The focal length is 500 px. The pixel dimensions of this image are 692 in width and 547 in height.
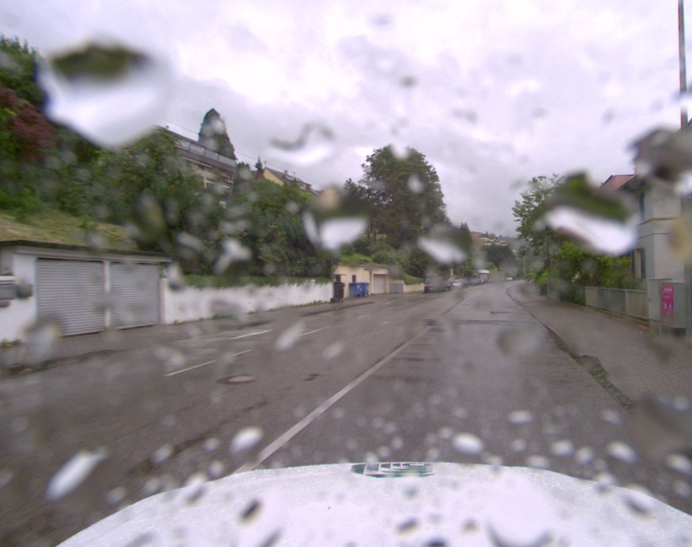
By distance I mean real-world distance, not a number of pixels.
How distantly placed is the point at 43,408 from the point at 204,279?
7.95m

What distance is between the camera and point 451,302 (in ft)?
99.6

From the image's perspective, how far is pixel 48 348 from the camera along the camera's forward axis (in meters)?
12.6

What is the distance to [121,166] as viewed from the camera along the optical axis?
973 inches

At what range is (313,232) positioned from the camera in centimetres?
3194

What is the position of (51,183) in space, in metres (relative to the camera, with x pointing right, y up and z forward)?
(-18.03, 5.53, 32.57)

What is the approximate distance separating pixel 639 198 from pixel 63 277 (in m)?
28.0

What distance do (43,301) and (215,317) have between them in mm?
8118

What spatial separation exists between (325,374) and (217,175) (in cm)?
6124

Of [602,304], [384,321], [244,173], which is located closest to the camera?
[384,321]

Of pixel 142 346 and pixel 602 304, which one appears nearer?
pixel 142 346

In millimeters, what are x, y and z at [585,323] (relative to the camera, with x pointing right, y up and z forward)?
(7629, -1543, 15252)

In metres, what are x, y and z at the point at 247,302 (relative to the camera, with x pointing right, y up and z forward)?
(-4.56, -1.38, 24.27)

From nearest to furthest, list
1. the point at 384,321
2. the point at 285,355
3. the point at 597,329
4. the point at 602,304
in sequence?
the point at 285,355 < the point at 597,329 < the point at 384,321 < the point at 602,304

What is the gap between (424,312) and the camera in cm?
2220

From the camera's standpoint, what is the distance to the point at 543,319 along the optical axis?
17.6 m

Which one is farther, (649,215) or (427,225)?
(427,225)

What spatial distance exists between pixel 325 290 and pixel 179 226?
15933mm

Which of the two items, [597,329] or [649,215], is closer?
[597,329]

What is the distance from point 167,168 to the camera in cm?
2524

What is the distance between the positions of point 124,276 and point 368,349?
10.0 m

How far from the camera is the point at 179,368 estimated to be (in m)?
19.2

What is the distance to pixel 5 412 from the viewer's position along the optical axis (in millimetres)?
12670
